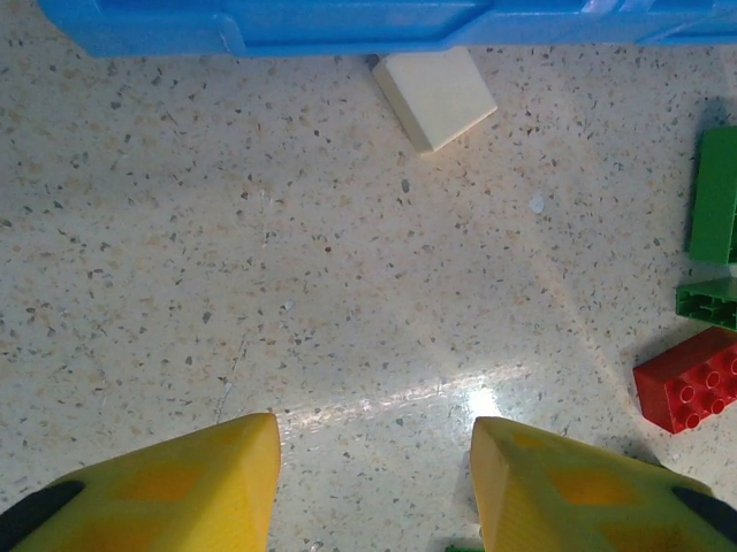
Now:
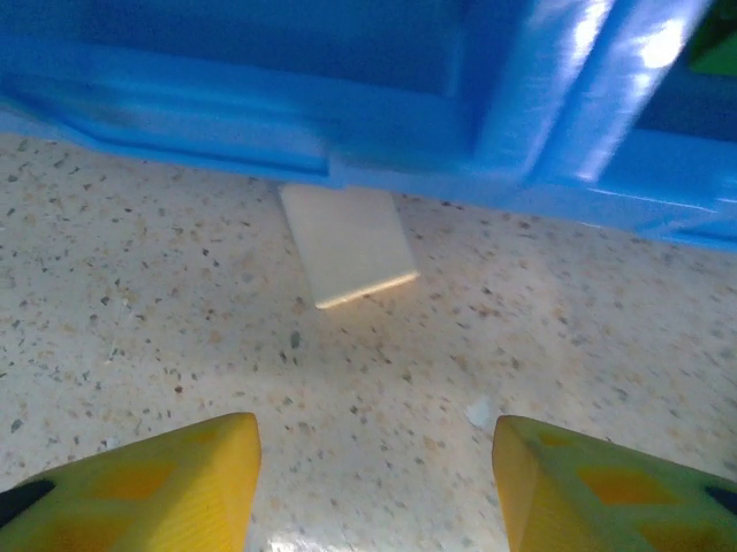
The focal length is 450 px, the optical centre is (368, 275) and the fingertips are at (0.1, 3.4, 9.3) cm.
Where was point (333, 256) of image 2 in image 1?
[437, 108]
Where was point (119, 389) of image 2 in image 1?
[280, 263]
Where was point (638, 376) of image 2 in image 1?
[627, 151]
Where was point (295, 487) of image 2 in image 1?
[431, 291]
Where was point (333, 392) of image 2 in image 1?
[441, 217]
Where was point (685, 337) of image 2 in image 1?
[652, 116]
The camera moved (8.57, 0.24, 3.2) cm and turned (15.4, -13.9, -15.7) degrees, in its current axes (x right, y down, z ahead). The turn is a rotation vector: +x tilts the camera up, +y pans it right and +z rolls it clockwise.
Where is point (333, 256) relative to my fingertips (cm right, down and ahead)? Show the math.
Match in image 1: (437, 108)
Lens distortion: small
Without the rotation = (437, 108) rotated by (-15.4, 13.9, 15.7) degrees = (576, 268)
Parallax in x = 576 - 333 = 243 px
Pixels from centre = 576 - 368 = 208 px
Depth = (focal length × move right - pixels from centre × move ahead) / parallax = (450 × 8.57 - 208 × 3.2) / 243 = (3856.5 - 665.6) / 243 = 3190.9 / 243 = 13.1 cm
Right of the camera = (x - centre x) × depth / focal length = (333 - 368) × 13.1 / 450 = -1.0 cm
Down from the camera = (y - centre y) × depth / focal length = (256 - 275) × 13.1 / 450 = -0.6 cm
From the fingertips = (right, down, depth) - fingertips = (-1.0, -0.6, 13.1) - (0.1, 3.4, 9.3) = (-1.1, -4.0, 3.8) cm
Would the fingertips close on that exact spot? no
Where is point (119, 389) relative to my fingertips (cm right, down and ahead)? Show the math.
Match in image 1: (280, 263)
Lens distortion: small
Without the rotation = (280, 263) rotated by (-15.4, 13.9, 15.7) degrees = (379, 375)
Parallax in x = 379 - 119 = 260 px
Pixels from centre = 379 - 368 = 11 px
Depth = (focal length × move right - pixels from centre × move ahead) / parallax = (450 × 8.57 - 11 × 3.2) / 260 = (3856.5 - 35.2) / 260 = 3821.3 / 260 = 14.7 cm
Right of the camera = (x - centre x) × depth / focal length = (119 - 368) × 14.7 / 450 = -8.1 cm
Down from the camera = (y - centre y) × depth / focal length = (389 - 275) × 14.7 / 450 = 3.7 cm
From the fingertips = (right, down, depth) - fingertips = (-8.1, 3.7, 14.7) - (0.1, 3.4, 9.3) = (-8.2, 0.3, 5.4) cm
Would the fingertips close on that exact spot? no
